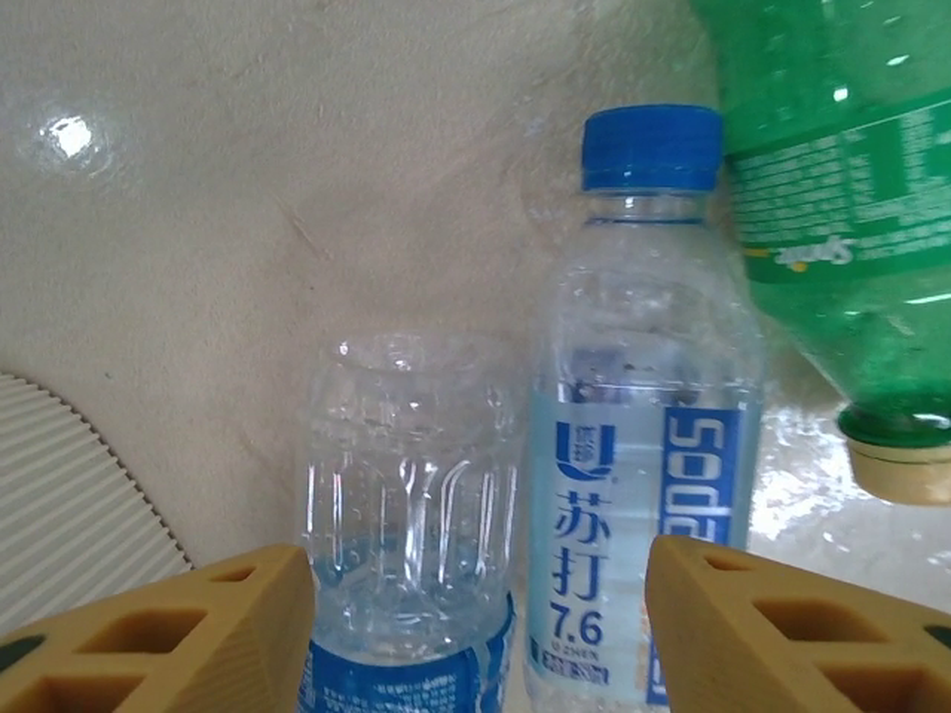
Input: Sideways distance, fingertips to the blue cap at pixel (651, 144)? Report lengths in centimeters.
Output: 3.9 cm to the right
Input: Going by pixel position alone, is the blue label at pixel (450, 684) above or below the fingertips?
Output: below
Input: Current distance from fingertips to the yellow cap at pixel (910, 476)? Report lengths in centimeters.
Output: 11.3 cm
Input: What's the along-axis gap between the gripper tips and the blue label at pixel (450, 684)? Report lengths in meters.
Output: 0.025 m
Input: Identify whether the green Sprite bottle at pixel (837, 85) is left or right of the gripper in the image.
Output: right
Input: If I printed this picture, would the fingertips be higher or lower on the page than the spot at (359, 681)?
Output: higher
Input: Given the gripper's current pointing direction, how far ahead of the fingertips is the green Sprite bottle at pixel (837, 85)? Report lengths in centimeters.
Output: 5.2 cm
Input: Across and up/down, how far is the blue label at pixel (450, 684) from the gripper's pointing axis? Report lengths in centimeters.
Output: 0.6 cm to the left; 6.7 cm down
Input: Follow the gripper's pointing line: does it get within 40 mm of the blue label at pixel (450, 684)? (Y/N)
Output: N
